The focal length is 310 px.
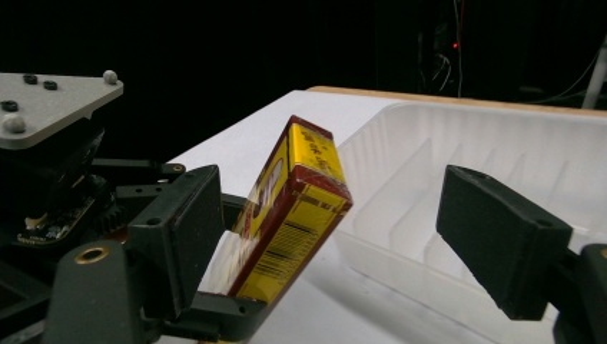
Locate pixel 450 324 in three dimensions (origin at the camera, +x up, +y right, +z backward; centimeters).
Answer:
(-10.2, 9.9, -20.7)

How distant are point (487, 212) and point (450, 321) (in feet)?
0.544

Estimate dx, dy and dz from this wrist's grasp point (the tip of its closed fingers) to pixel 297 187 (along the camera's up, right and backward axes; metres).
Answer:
(0.001, -0.011, 0.004)

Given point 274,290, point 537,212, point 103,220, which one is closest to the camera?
point 537,212

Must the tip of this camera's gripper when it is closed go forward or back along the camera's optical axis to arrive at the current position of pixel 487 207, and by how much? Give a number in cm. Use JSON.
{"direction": "back", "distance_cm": 3.3}

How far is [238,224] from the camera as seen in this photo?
0.175 m

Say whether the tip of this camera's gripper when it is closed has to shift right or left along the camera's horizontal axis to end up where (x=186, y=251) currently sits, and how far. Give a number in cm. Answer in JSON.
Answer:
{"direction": "left", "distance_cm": 3.6}

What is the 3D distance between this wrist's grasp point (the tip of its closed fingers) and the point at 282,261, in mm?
37

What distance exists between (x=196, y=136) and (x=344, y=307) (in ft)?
3.608

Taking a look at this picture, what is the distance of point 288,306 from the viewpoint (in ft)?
0.803

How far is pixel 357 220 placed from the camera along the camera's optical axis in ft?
0.726

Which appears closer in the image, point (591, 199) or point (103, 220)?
point (103, 220)

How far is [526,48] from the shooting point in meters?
1.382

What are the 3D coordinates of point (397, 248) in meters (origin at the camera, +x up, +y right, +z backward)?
(-0.052, 0.064, -0.210)

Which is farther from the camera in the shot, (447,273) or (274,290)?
(447,273)

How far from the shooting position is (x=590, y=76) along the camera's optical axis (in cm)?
142.8

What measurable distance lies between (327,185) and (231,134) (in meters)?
0.470

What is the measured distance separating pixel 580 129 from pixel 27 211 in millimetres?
320

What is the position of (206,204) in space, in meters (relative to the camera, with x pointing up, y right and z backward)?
(-0.009, -0.026, -0.085)

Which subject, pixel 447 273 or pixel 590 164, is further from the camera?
pixel 590 164

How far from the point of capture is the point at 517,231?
70mm

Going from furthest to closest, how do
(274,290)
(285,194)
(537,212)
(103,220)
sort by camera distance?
(103,220), (274,290), (285,194), (537,212)

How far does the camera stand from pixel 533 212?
0.231 ft

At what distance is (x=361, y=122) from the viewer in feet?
1.596

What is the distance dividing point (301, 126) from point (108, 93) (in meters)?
0.092

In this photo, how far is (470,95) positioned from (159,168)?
203.5 cm

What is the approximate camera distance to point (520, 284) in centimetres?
7.0
